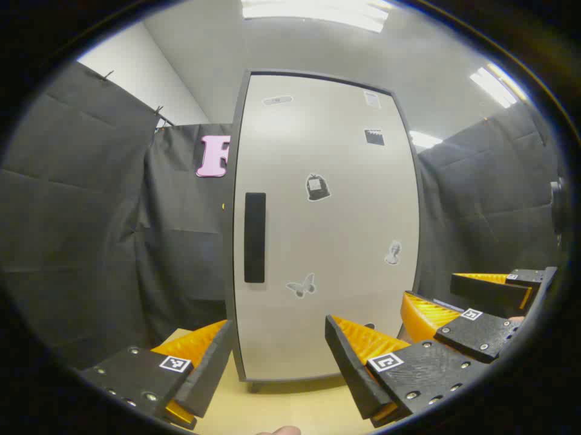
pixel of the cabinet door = column 327, row 230
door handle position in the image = column 255, row 237
